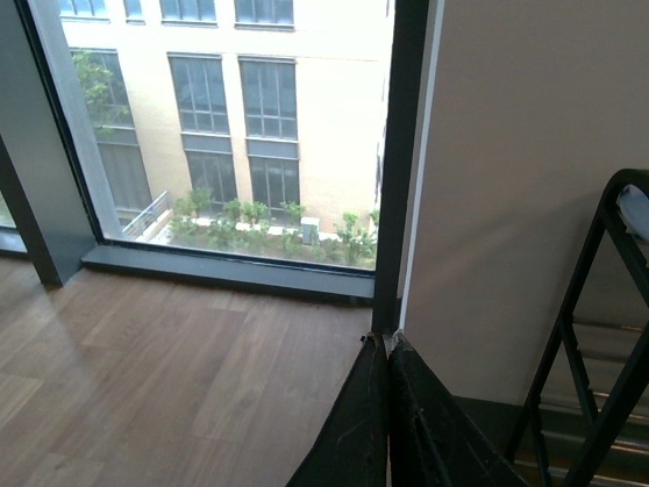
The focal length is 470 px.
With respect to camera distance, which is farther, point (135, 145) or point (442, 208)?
point (135, 145)

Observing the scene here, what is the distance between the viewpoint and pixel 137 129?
3.427ft

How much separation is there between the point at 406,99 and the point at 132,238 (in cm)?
84.9

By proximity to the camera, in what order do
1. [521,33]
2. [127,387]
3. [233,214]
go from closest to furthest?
1. [521,33]
2. [127,387]
3. [233,214]

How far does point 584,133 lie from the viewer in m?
0.471

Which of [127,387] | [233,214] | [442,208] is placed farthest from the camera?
[233,214]

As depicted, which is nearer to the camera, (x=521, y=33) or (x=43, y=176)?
(x=521, y=33)

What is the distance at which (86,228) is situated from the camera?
3.835 ft

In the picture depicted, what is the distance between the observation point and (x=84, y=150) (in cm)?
108.2

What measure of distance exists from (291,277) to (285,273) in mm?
21

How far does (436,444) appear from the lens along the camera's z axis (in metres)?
0.066

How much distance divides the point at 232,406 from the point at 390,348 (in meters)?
0.832

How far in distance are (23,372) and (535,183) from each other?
0.984 metres

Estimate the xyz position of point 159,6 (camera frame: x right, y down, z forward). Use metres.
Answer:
(-0.301, -0.435, 0.862)

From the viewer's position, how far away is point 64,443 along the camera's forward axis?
0.803m

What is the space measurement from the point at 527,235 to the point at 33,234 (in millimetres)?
1019

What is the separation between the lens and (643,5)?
1.310 ft

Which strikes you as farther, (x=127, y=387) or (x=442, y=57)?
(x=127, y=387)

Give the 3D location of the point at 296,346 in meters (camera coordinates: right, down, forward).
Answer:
(-0.059, 0.216, 0.972)

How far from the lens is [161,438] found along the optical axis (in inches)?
31.66

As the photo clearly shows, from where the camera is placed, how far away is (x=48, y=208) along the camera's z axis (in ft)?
3.431

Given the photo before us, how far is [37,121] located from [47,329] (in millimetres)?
443

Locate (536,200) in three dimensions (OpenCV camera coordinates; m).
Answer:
(0.243, -0.049, 0.522)
